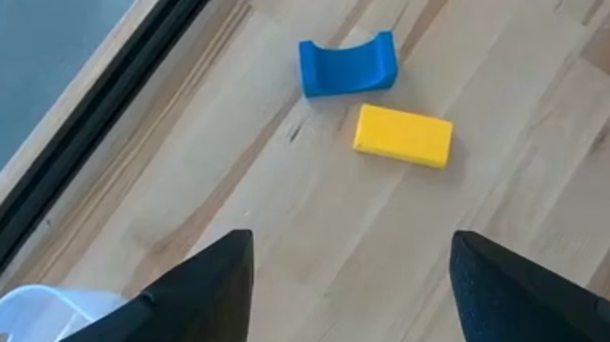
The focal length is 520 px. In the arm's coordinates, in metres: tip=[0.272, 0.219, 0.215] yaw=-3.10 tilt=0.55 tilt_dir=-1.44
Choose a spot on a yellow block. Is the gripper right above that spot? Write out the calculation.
Yellow block: at (401, 136)
Going straight down, the gripper lands at: (351, 268)
Gap right in the image ≈ 0.034 m
Gap up in the image ≈ 0.083 m
Image right, in the arm's axes = (cos(yaw), sin(yaw)) = (cos(-3.10), sin(-3.10)) = (-0.999, -0.042)
Image up, in the arm's axes = (-sin(yaw), cos(yaw)) = (0.042, -0.999)
Move = gap right × image right + gap up × image up = 0.034 × (-0.999, -0.042) + 0.083 × (0.042, -0.999) = (-0.030, -0.084) m
Goal = tip + move = (0.272, 0.219) + (-0.030, -0.084) = (0.242, 0.135) m
Distance to move = √((-0.030)² + (-0.084)²) = 0.089 m
Lined up (within 0.02 m)? 0.089 ≥ 0.02, so no
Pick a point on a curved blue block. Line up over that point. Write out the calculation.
Curved blue block: at (347, 62)
Going straight down, the gripper lands at: (351, 268)
Gap right in the image ≈ 0.001 m
Gap up in the image ≈ 0.136 m
Image right, in the arm's axes = (cos(yaw), sin(yaw)) = (cos(-3.10), sin(-3.10)) = (-0.999, -0.042)
Image up, in the arm's axes = (-sin(yaw), cos(yaw)) = (0.042, -0.999)
Move = gap right × image right + gap up × image up = 0.001 × (-0.999, -0.042) + 0.136 × (0.042, -0.999) = (0.005, -0.136) m
Goal = tip + move = (0.272, 0.219) + (0.005, -0.136) = (0.277, 0.083) m
Distance to move = √(0.005² + (-0.136)²) = 0.136 m
Lined up already (within 0.02 m)? 0.136 ≥ 0.02, so no
